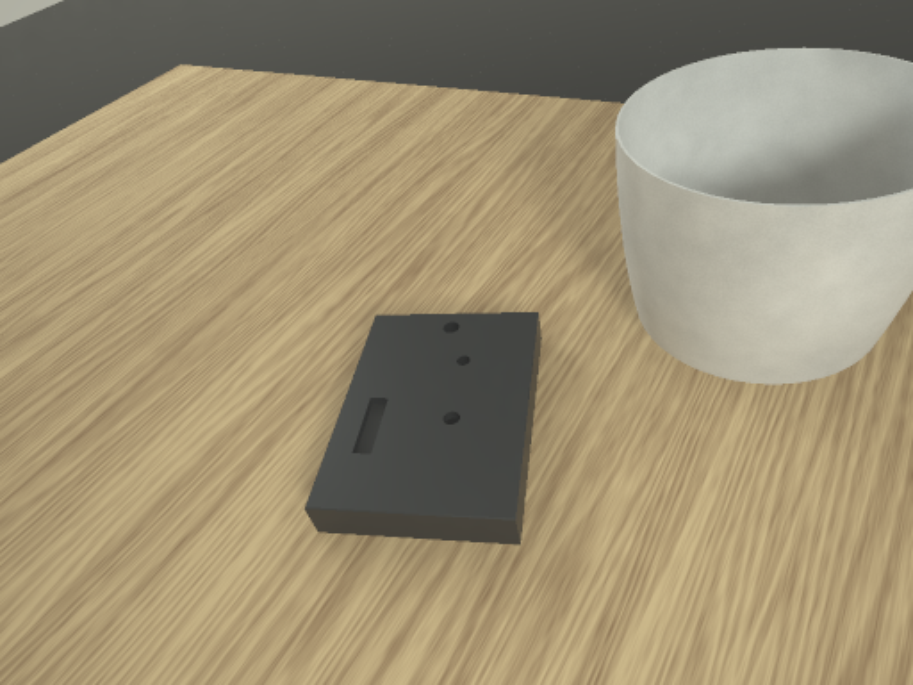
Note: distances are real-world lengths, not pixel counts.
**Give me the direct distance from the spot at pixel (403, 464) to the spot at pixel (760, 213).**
16.0 centimetres

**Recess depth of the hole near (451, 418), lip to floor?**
0.4 centimetres

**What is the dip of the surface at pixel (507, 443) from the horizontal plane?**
0°

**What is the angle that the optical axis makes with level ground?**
43°

